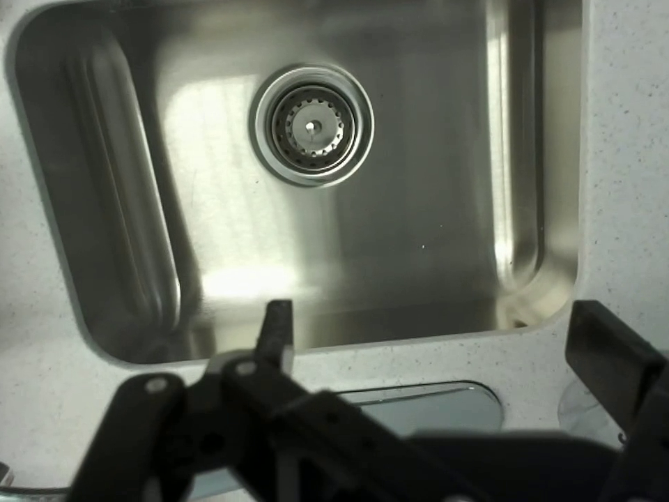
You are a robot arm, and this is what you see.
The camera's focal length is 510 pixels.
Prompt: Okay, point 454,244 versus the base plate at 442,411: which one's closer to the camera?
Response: The base plate at 442,411

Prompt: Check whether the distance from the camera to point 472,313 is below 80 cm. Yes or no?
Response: Yes

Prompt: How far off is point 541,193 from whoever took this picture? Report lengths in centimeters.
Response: 46.2 cm

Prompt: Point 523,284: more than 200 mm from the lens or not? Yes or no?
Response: Yes

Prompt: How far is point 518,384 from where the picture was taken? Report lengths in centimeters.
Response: 39.5 cm

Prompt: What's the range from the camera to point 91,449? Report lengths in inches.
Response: 3.6 in

